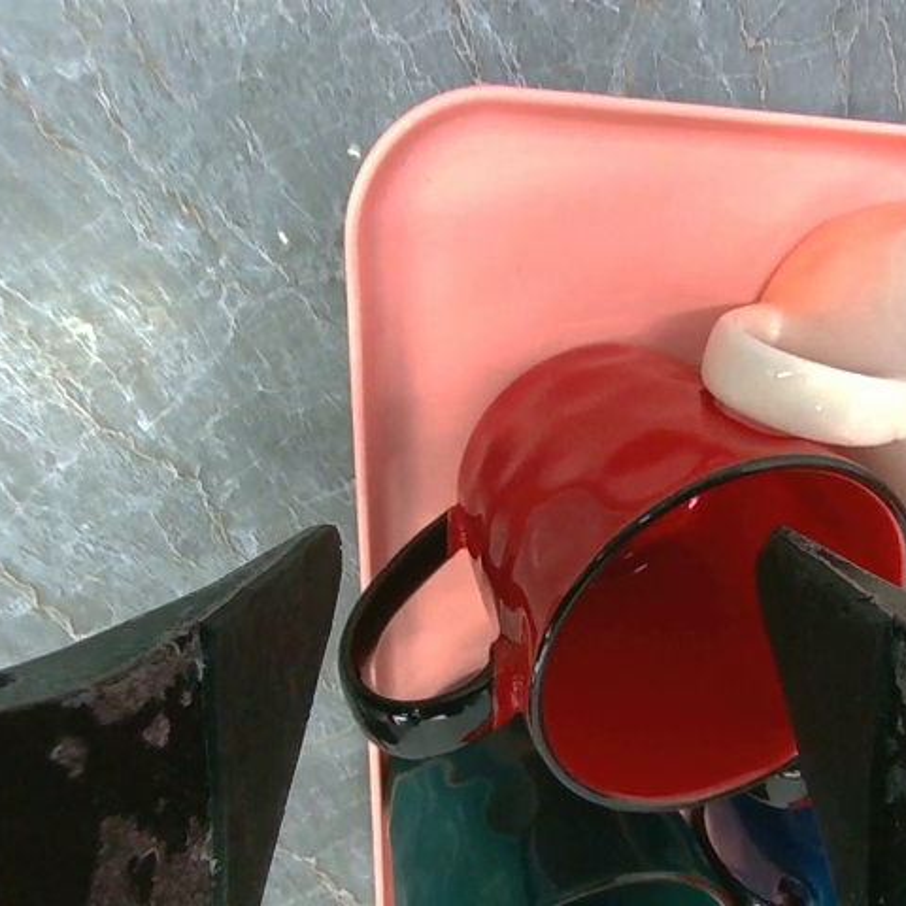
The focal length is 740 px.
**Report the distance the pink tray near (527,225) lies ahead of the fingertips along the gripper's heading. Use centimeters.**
8.1cm

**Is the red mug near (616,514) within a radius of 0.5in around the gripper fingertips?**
no

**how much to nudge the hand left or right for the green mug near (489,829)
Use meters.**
0.015m to the left

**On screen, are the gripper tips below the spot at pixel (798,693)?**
no

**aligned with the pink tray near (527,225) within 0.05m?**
yes

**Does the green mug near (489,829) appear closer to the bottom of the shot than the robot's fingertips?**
yes

